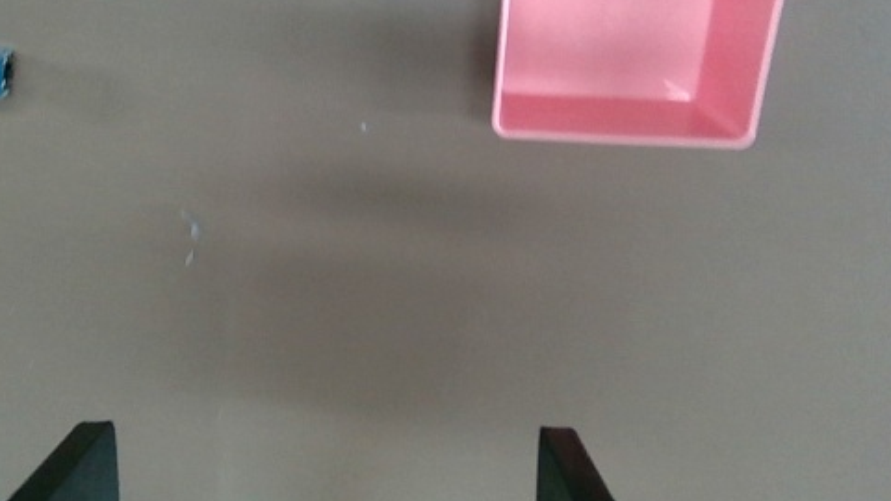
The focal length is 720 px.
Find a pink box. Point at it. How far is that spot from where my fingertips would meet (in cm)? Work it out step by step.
Where the fingertips would meet: pixel (334, 446), depth ≈ 16.4 cm
Pink box: pixel (639, 38), depth ≈ 44.5 cm
Forward = object depth − fingertip depth = 44.5 − 16.4 = 28.1 cm
Right of the fingertips ≈ 17.1 cm
Down from the fingertips ≈ -15.1 cm
Straight-line distance = √(forward² + right² + down²) = √(28.1² + 17.1² + (-15.1)²) = 36.2 cm
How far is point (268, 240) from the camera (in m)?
0.51
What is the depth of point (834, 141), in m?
0.46
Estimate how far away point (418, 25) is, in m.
0.45
